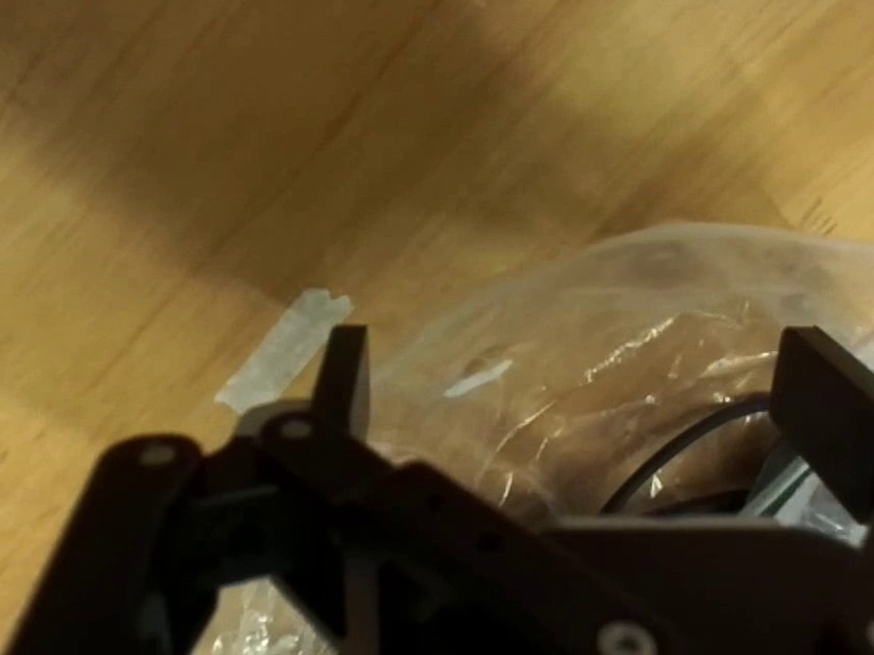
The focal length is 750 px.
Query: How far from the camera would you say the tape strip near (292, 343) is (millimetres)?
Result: 190 mm
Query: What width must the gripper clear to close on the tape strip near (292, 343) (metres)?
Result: 0.013 m
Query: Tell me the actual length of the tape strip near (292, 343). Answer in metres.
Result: 0.040 m
